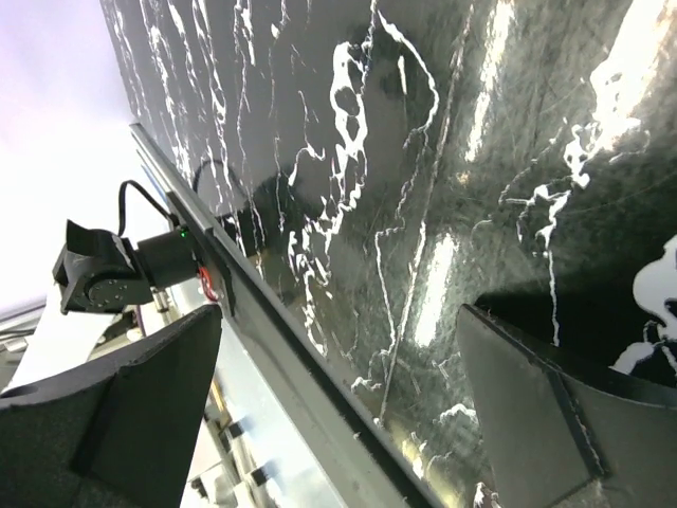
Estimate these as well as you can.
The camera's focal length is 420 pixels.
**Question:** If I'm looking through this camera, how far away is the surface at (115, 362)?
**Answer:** 91 millimeters

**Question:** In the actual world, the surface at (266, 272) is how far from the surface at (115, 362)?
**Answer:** 242 millimeters

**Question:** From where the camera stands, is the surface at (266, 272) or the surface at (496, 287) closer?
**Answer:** the surface at (496, 287)

